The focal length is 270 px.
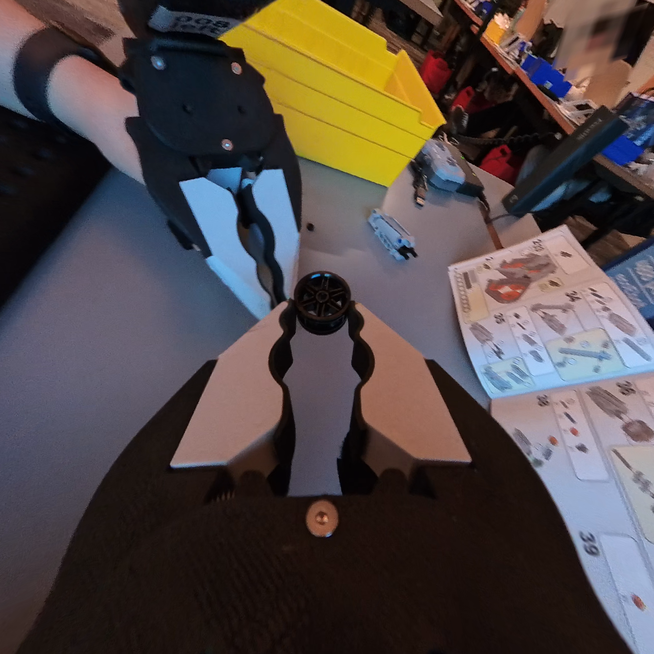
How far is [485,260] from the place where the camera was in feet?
1.131

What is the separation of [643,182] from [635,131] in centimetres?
37.7

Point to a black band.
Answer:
[33, 74]

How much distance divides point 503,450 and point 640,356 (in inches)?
9.31

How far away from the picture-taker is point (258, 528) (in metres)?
0.049

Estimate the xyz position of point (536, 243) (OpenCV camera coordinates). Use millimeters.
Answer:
(244, -97, 318)

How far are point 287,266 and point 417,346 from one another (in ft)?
0.526

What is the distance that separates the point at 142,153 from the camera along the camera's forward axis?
0.455 ft

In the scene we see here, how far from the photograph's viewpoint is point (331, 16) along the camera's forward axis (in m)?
0.381

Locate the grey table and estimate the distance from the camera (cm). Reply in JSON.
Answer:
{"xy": [106, 318], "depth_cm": 17.9}

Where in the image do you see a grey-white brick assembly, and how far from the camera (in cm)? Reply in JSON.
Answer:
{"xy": [391, 235], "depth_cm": 32.6}

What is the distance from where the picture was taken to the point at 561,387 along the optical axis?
240mm

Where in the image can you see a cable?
(420, 189)

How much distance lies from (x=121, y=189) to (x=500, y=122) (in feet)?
11.692

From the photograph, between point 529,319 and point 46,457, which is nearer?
point 46,457

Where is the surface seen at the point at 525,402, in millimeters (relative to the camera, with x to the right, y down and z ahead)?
(181, 69, 251)

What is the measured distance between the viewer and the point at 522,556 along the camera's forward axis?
49 mm

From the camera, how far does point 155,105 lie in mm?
136

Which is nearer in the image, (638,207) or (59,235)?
(59,235)

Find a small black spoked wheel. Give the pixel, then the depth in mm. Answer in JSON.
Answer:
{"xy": [322, 300], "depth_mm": 146}

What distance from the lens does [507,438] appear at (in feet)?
0.224

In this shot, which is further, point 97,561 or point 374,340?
point 374,340
